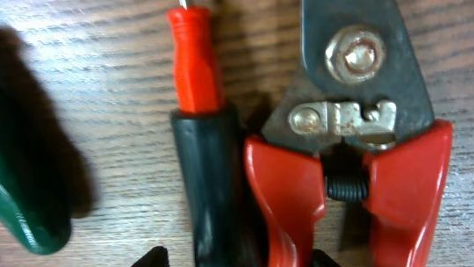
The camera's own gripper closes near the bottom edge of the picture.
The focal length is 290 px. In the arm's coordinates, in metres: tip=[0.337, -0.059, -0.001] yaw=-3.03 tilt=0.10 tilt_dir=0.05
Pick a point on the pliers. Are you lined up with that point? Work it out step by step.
Pliers: at (355, 104)
Spot straight below the gripper: (236, 261)
Error right in the picture ≈ 0.028 m
Error up in the picture ≈ 0.054 m
Picture right, in the arm's axes = (cos(yaw), sin(yaw)) = (cos(-3.03), sin(-3.03)) = (-0.994, -0.111)
Picture up, in the arm's axes = (-sin(yaw), cos(yaw)) = (0.111, -0.994)
Move = error right × picture right + error up × picture up = 0.028 × (-0.994, -0.111) + 0.054 × (0.111, -0.994) = (-0.022, -0.057) m
New position = tip + move = (0.337, -0.059) + (-0.022, -0.057) = (0.315, -0.116) m
Distance to move = √((-0.022)² + (-0.057)²) = 0.061 m
Lined up (within 0.02 m)? 0.061 ≥ 0.02, so no
